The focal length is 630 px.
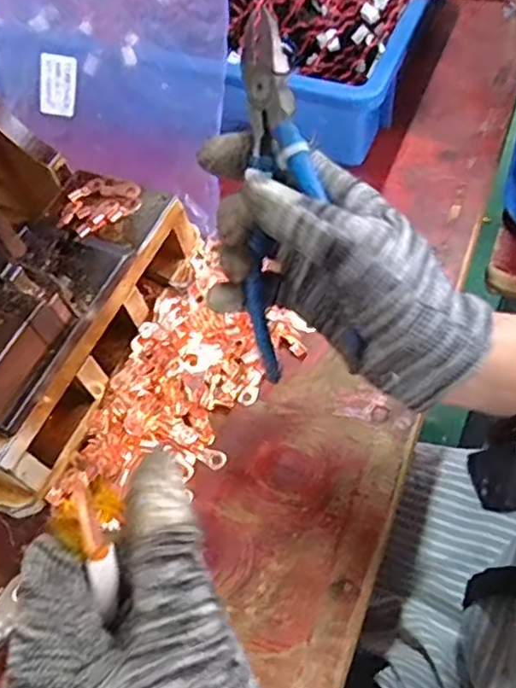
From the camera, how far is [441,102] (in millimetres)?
531

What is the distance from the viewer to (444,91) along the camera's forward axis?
21.12 inches

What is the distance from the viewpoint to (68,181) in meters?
0.46

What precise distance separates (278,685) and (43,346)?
0.22m

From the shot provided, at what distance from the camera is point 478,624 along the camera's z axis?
408mm

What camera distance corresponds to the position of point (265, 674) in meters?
0.32

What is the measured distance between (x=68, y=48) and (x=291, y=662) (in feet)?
1.52

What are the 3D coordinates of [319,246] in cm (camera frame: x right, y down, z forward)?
(2.5, -3.8, 24.8)

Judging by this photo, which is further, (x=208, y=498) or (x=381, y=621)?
(x=381, y=621)

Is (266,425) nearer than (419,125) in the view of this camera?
Yes

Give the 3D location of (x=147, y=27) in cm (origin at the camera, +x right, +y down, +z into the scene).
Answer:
(-7.8, -22.7, 47.0)

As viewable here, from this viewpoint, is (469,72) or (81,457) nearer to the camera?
(81,457)

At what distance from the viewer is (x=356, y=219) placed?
0.25 metres

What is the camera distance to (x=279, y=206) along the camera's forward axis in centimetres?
25.0

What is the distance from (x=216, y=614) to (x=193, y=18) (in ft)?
1.32

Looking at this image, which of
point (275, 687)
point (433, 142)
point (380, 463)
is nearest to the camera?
point (275, 687)

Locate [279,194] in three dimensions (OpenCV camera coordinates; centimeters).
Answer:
(0.9, -5.9, 25.1)

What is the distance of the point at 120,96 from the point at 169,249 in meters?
0.12

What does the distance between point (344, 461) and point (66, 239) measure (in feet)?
0.73

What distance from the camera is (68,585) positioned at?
0.591ft

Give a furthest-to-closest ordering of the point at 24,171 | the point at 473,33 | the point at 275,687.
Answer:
the point at 473,33 > the point at 24,171 > the point at 275,687

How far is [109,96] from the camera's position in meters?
0.49

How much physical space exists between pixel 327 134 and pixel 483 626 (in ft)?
1.21
